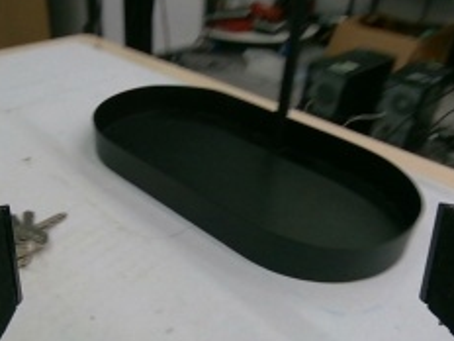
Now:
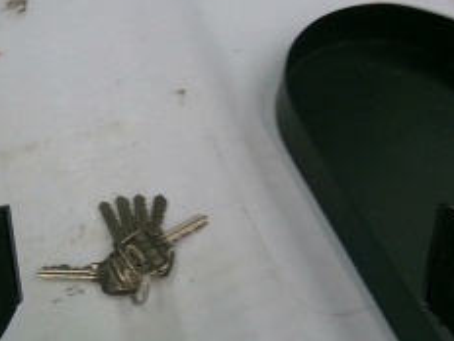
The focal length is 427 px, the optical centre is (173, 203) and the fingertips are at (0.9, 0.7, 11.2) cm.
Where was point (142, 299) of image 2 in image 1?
[29, 266]
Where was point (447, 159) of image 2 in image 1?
[213, 152]
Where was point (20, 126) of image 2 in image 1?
out of view
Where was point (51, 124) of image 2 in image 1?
out of view
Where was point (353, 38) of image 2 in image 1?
[135, 112]
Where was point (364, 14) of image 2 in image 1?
[133, 97]
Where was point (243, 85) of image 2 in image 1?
[70, 147]
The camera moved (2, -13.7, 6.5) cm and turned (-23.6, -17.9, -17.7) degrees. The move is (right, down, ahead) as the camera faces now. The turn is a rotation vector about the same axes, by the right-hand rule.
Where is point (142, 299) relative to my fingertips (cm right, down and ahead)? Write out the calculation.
In image 1: (29, 266)
Lens distortion: small
Corrected for the turn = (29, 266) rotated by (23.6, 17.9, 17.7) degrees = (180, 63)
Shift in y = 63 − 299 = -236 px
Pixels from centre = 63 − 203 = -140 px
Depth = (focal length × move down − pixels from centre × move ahead) / shift = (427 × (-13.7) − (-140) × 6.5) / (-236) = (-5849.9 − (-910)) / (-236) = -4939.9 / (-236) = 20.9 cm
Right of the camera = (x − centre x) × depth / focal length = (142 − 173) × 20.9 / 427 = -1.5 cm
Down from the camera = (y − centre y) × depth / focal length = (299 − 203) × 20.9 / 427 = 4.7 cm
Offset = (right, down, depth) − fingertips = (-1.5, 4.7, 20.9) − (0.9, 0.7, 11.2) = (-2.4, 4.0, 9.7) cm
Between the fingers? no
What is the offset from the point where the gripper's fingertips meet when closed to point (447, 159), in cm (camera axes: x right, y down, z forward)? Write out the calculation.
In image 1: (213, 152)
Lens distortion: small
Corrected for the turn = (213, 152) rotated by (23.6, 17.9, 17.7) degrees = (424, -18)
Shift in y = -18 − 159 = -177 px
Pixels from centre = -18 − 203 = -221 px
Depth = (focal length × move down − pixels from centre × move ahead) / shift = (427 × (-13.7) − (-221) × 6.5) / (-177) = (-5849.9 − (-1436.5)) / (-177) = -4413.4 / (-177) = 24.9 cm
Right of the camera = (x − centre x) × depth / focal length = (447 − 173) × 24.9 / 427 = 16.0 cm
Down from the camera = (y − centre y) × depth / focal length = (159 − 203) × 24.9 / 427 = -2.6 cm
Offset = (right, down, depth) − fingertips = (16.0, -2.6, 24.9) − (0.9, 0.7, 11.2) = (15.1, -3.3, 13.7) cm
Between the fingers? no
